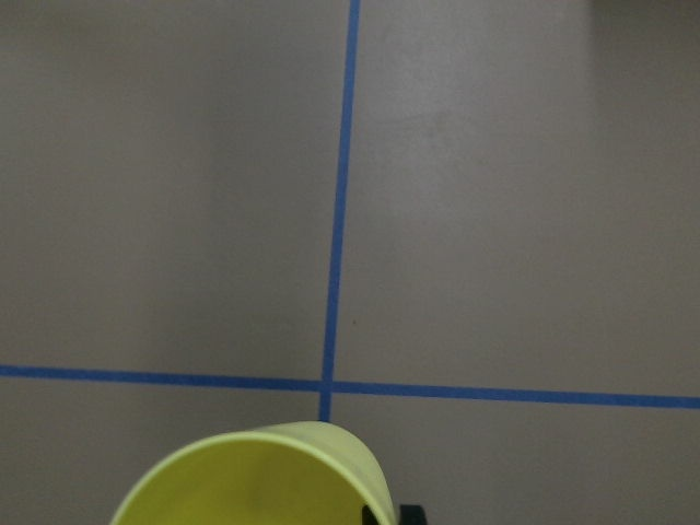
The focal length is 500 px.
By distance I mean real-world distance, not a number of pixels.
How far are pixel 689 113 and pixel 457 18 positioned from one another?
242 mm

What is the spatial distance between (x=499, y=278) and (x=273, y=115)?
262 millimetres

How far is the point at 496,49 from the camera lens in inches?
19.53

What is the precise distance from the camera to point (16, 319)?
45.1cm

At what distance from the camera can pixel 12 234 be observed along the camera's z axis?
465 mm

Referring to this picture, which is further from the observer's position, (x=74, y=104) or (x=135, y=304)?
(x=74, y=104)

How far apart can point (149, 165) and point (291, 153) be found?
135mm

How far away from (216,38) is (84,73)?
13.3cm

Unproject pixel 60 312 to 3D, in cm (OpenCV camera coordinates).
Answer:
(-26.0, 4.6, 45.2)

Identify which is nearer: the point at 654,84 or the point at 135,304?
the point at 135,304

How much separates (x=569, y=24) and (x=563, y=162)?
146 millimetres

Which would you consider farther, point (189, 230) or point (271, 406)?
point (189, 230)

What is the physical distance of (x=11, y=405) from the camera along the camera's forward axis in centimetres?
43.8

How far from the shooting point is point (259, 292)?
45.5 cm

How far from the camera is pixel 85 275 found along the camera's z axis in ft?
1.504

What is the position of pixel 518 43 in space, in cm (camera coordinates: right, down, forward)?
(16.6, -21.5, 49.7)

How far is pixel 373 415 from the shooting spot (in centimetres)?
43.6

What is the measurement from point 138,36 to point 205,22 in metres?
0.068

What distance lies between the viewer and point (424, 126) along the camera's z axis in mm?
482

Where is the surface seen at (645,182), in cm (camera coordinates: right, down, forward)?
(27.6, -7.4, 47.1)

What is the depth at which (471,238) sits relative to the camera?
18.21 inches
